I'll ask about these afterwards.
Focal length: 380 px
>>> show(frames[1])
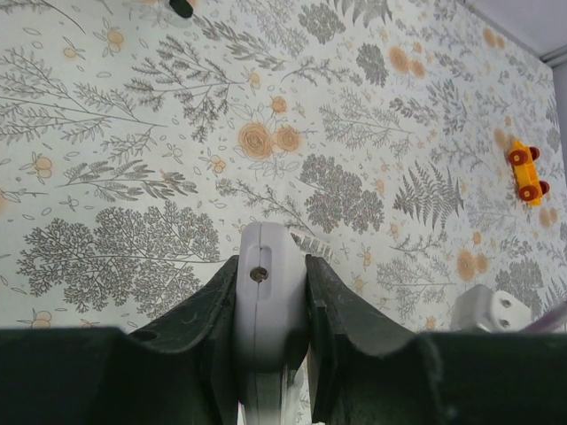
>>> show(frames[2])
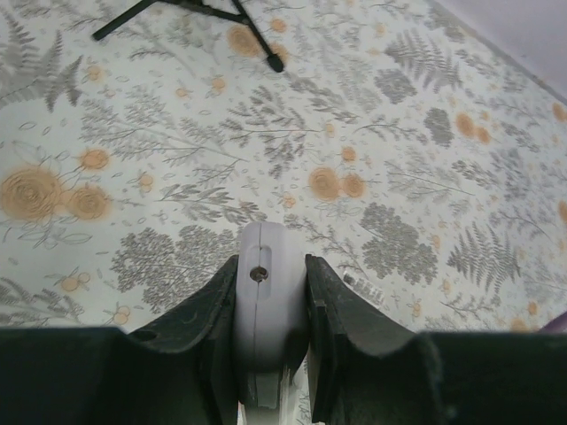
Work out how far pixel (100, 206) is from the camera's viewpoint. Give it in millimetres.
321mm

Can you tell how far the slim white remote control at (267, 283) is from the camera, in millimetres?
105mm

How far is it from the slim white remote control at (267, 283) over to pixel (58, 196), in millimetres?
273mm

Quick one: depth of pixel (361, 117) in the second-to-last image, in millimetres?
487mm

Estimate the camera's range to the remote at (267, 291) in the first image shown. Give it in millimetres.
104mm

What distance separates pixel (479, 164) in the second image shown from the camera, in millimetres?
571mm

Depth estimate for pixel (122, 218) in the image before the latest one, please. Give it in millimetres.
314mm

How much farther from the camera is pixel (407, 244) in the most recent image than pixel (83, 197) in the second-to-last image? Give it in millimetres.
168mm

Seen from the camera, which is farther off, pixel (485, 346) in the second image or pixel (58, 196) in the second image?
Pixel (58, 196) in the second image

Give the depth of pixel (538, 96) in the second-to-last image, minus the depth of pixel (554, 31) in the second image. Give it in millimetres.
149mm

